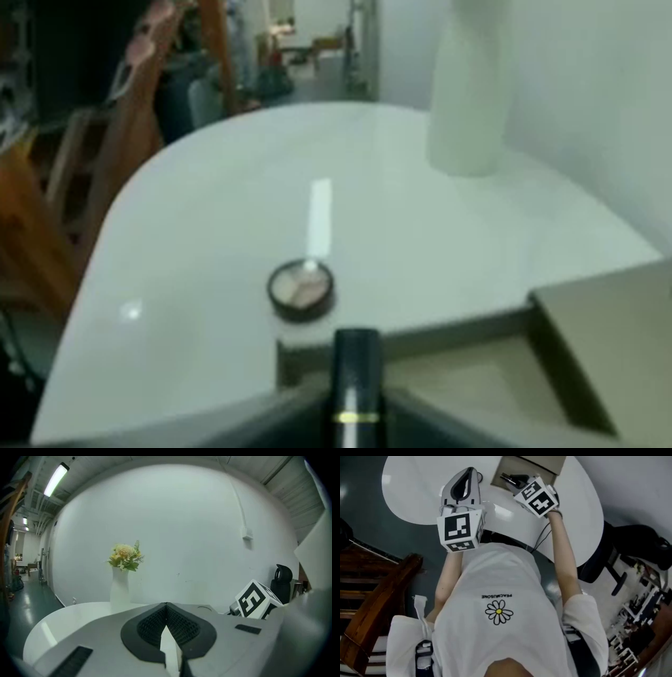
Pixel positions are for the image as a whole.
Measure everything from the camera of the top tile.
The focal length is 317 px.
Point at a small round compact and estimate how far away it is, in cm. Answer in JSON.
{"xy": [299, 287], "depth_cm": 21.9}
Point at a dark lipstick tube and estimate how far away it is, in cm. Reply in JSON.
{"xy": [353, 377], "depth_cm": 11.3}
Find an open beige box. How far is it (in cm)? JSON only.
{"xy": [503, 377], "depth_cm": 17.4}
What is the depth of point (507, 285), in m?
0.237
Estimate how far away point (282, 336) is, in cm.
20.6
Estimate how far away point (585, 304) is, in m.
0.162
